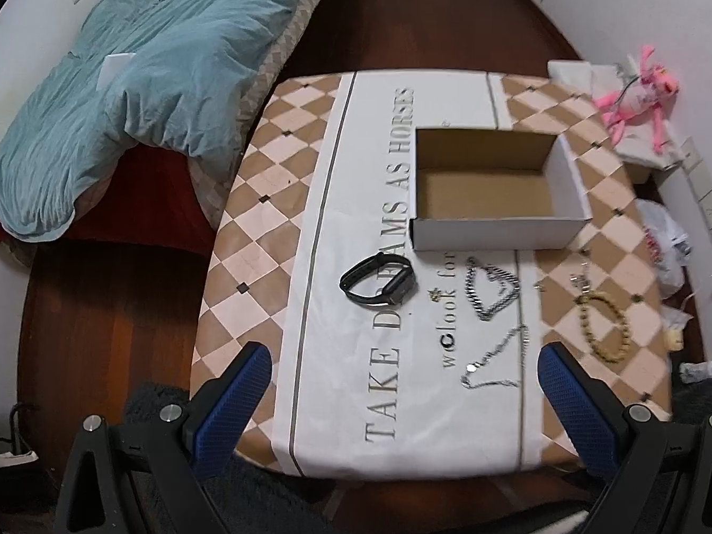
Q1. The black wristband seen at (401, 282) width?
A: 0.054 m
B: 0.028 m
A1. A: 0.054 m

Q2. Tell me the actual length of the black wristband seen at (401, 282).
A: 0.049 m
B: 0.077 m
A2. B: 0.077 m

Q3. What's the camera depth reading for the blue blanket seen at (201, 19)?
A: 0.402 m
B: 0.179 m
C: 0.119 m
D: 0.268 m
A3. A: 0.402 m

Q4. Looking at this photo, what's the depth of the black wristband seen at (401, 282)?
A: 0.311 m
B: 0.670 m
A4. A: 0.311 m

